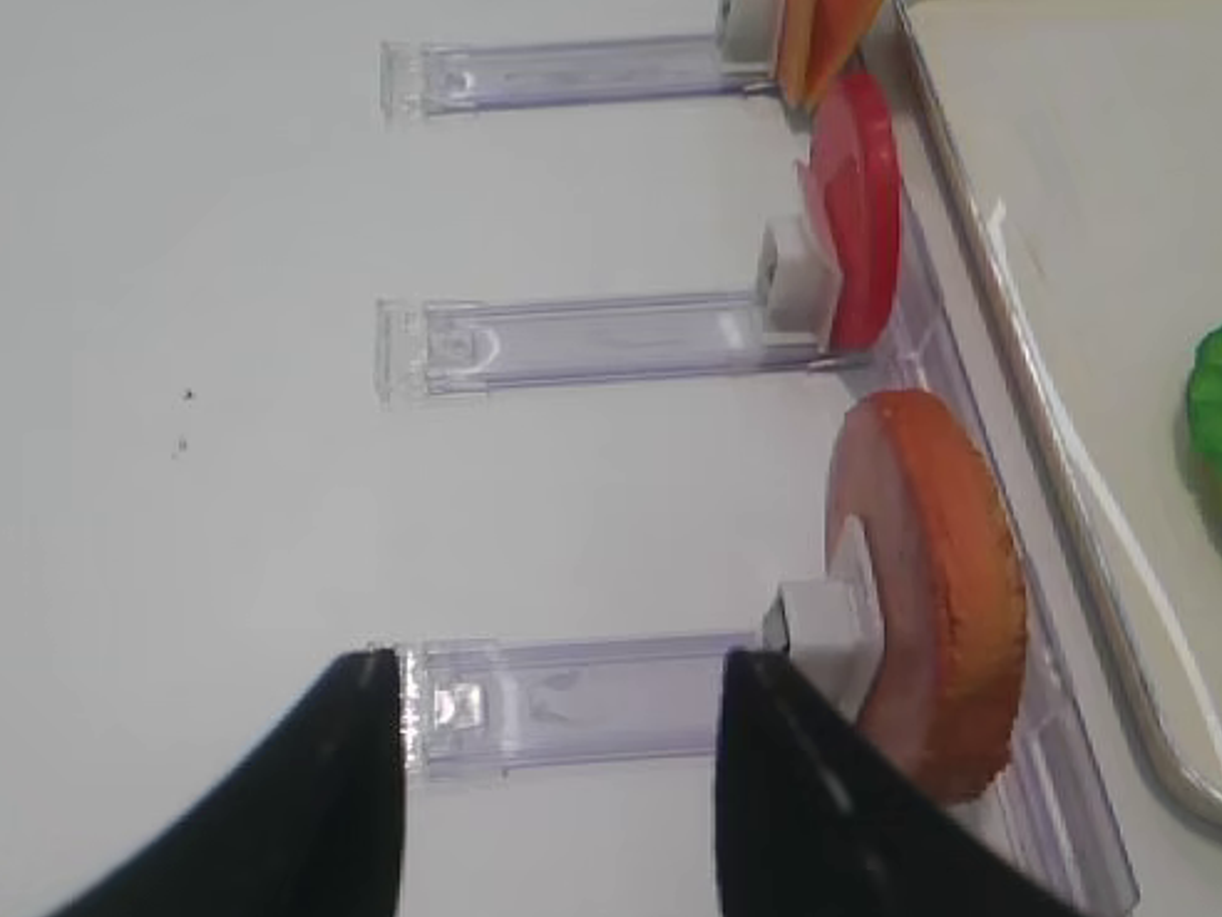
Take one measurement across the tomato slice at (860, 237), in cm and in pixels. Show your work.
True size: about 7.6 cm
Opposite edges: (835, 86), (877, 338)
Apparent size = sqrt((877 - 835)^2 + (338 - 86)^2) = 255 px
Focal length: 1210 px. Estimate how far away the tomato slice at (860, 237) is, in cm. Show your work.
Distance from the camera = focal length * true size / apparent size = 1210 * 7.6 / 255 = 36.1 cm
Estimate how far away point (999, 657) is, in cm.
24.1
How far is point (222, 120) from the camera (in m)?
0.47
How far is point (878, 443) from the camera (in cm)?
27.5
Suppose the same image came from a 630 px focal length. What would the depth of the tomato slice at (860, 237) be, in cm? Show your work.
Distance from the camera = focal length * true size / apparent size = 630 * 7.6 / 255 = 18.8 cm
